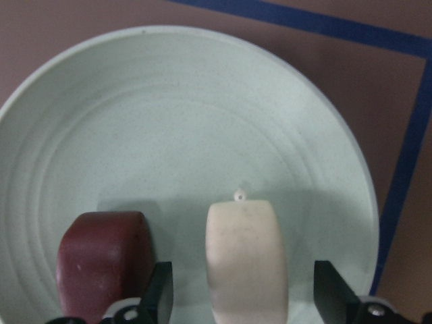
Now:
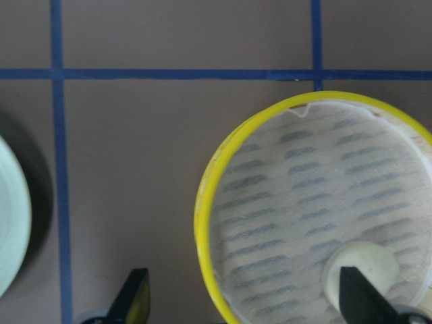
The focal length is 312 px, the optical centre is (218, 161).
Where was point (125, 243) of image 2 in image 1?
out of view
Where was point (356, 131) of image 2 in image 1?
out of view
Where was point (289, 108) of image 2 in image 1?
out of view
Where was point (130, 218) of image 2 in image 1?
out of view
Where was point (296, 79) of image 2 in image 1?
out of view
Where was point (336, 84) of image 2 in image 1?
out of view
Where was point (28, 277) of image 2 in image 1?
out of view
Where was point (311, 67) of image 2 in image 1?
out of view
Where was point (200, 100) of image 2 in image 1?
out of view
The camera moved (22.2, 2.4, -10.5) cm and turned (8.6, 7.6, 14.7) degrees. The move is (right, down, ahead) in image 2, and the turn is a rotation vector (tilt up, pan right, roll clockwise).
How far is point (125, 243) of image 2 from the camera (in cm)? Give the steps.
Same point in image 1: out of view, so can't triangulate
Depth: about 28.4 cm
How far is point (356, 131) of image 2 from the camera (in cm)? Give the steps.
Same point in image 1: out of view, so can't triangulate
Depth: about 27.5 cm
